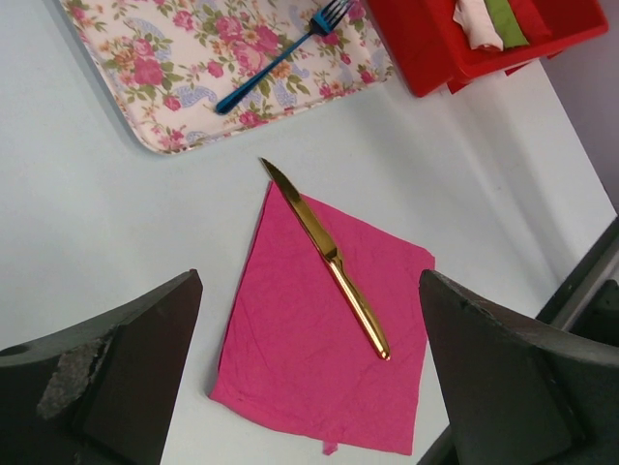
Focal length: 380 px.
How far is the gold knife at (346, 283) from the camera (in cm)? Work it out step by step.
Physical size ≈ 20.0 cm
Opposite edges: (279, 170), (389, 354)
Size in the image = √((389 − 279)² + (354 − 170)²) = 214 px
Distance = focal length × physical size / size in the image = 380 × 20.0 / 214 = 35.5 cm
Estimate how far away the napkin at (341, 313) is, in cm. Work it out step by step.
Physical size ≈ 19.7 cm
Opposite edges: (306, 435), (368, 225)
Size in the image = √((368 − 306)² + (435 − 225)²) = 219 px
Distance = focal length × physical size / size in the image = 380 × 19.7 / 219 = 34.2 cm
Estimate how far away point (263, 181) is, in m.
0.336
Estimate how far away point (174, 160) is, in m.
0.302
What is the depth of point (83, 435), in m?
0.075
